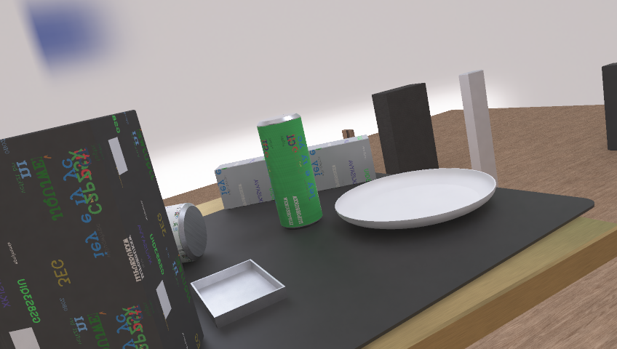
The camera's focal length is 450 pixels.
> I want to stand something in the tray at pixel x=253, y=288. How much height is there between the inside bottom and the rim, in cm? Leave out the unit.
0.8
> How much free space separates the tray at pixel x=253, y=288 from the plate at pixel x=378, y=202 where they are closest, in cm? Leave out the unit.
11.0
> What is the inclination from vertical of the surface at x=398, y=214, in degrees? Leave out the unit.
90
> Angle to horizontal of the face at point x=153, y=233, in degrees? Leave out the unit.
90
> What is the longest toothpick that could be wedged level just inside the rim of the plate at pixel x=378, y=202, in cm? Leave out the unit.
17.9
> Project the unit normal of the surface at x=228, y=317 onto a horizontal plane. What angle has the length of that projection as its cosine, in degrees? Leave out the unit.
0
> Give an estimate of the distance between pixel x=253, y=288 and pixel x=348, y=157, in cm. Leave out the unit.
31.5
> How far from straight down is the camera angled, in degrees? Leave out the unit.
77
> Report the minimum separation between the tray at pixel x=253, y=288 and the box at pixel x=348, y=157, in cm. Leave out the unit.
24.4
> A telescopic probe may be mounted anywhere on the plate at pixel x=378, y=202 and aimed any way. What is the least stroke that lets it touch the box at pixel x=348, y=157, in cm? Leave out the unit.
6.8
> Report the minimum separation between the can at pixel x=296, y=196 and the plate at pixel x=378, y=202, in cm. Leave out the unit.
2.1
